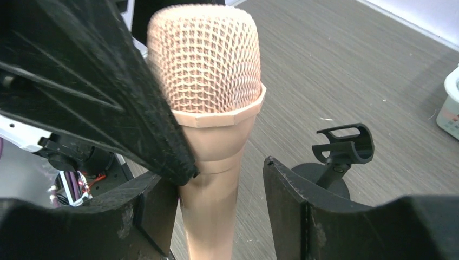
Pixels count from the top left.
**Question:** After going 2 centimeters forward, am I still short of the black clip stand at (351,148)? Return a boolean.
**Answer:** true

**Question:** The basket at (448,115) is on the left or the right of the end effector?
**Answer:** right

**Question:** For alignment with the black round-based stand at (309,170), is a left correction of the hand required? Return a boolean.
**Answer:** false

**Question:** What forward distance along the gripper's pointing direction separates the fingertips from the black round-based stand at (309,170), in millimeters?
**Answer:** 126 millimeters

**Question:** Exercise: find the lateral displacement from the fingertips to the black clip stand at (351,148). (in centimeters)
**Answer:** 11.3 centimeters to the right

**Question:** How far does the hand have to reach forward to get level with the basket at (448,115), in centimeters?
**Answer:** 18.3 centimeters

